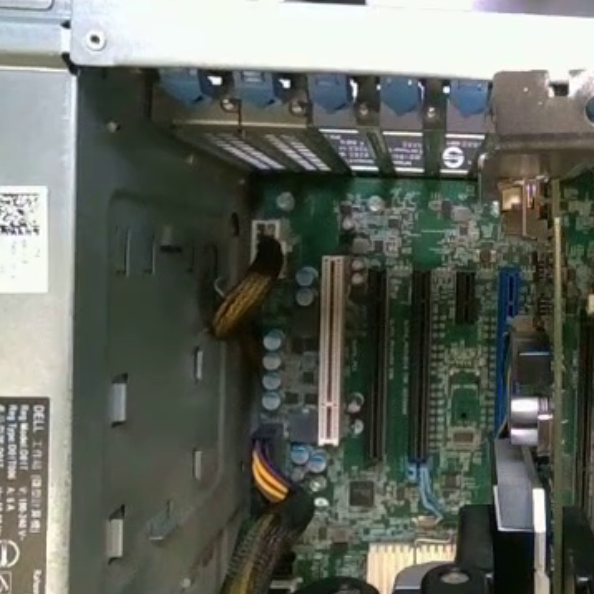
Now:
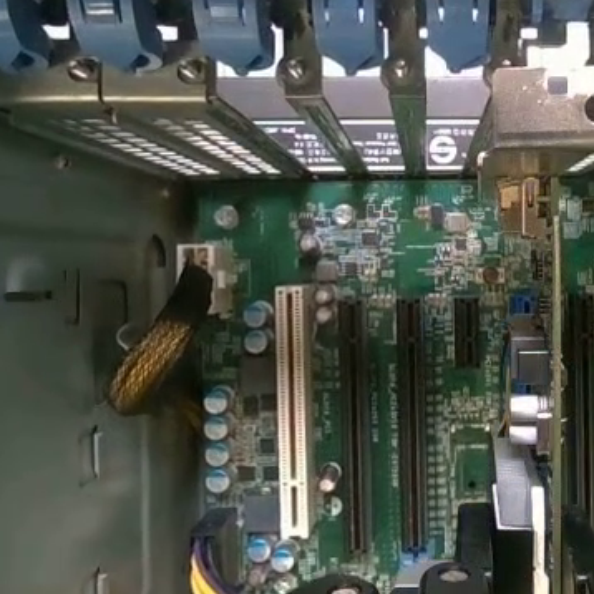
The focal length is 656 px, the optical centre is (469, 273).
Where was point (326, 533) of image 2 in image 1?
[349, 447]
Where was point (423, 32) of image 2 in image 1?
[447, 89]
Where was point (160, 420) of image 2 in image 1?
[231, 350]
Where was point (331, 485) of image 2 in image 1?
[356, 408]
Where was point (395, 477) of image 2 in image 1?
[405, 406]
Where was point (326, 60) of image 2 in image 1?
[383, 104]
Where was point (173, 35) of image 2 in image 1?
[287, 85]
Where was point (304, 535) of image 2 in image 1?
[335, 443]
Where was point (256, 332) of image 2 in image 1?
[305, 290]
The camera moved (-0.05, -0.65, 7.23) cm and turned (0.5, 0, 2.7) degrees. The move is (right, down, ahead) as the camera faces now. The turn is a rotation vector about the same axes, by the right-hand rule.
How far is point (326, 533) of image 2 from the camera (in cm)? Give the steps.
In image 1: (349, 447)
Lens distortion: small
Corrected for the turn = (349, 447) rotated by (-0.5, 0, -2.7) degrees = (357, 459)
Disparity in y = 459 − 533 = -74 px
Pixels from centre = 459 − 273 = 186 px
Depth = (focal length × move down − pixels from centre × move ahead) ÷ disparity = (656 × (-0.65) − 186 × 7.23) ÷ (-74) = (-426.4 − 1344.78) ÷ (-74) = -1771.18 ÷ (-74) = 23.9 cm
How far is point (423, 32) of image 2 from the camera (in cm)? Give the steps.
In image 1: (447, 89)
Lens distortion: small
Corrected for the turn = (447, 89) rotated by (-0.5, 0, -2.7) degrees = (439, 96)
Disparity in y = 96 − 32 = 64 px
Pixels from centre = 96 − 273 = -177 px
Depth = (focal length × move down − pixels from centre × move ahead) ÷ disparity = (656 × (-0.65) − (-177) × 7.23) ÷ 64 = (-426.4 − (-1279.71)) ÷ 64 = 853.31 ÷ 64 = 13.3 cm
